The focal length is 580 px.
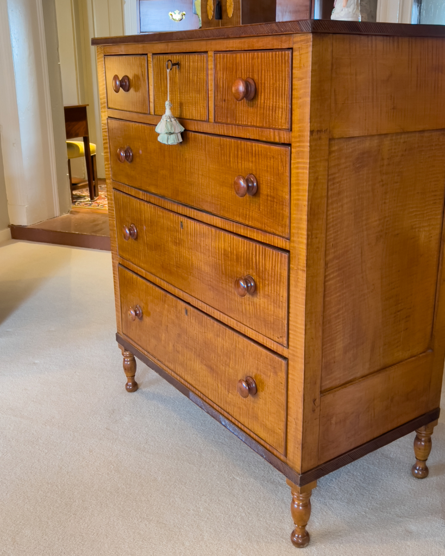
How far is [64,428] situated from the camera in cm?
195

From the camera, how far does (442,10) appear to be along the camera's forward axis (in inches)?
89.1

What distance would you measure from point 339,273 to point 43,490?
3.48 ft

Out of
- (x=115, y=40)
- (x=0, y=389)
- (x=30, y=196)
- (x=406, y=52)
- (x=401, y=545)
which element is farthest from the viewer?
(x=30, y=196)

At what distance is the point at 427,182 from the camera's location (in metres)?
1.36

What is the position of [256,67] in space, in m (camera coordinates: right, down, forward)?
(0.07, -0.44, 1.20)

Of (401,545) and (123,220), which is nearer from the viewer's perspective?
(401,545)

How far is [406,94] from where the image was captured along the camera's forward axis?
4.08 feet

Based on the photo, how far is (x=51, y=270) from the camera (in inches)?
138

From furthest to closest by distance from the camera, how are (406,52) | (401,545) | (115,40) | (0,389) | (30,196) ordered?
(30,196) > (0,389) > (115,40) > (401,545) > (406,52)

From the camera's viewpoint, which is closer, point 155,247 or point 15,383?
point 155,247

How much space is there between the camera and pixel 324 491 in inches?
64.8

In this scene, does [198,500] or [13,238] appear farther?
[13,238]

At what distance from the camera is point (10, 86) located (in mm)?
3803

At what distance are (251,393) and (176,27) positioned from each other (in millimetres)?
1236

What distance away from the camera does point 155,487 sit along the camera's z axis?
1.66 m

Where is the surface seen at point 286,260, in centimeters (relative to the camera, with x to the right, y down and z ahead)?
(14, -4, 126)

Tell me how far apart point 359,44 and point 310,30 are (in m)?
0.14

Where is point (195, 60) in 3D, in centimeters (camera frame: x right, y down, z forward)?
(-6, -52, 138)

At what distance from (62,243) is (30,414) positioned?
85.0 inches

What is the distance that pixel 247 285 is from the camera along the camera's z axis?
139 cm

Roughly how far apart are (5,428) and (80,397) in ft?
0.94

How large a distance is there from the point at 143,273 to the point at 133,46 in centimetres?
69
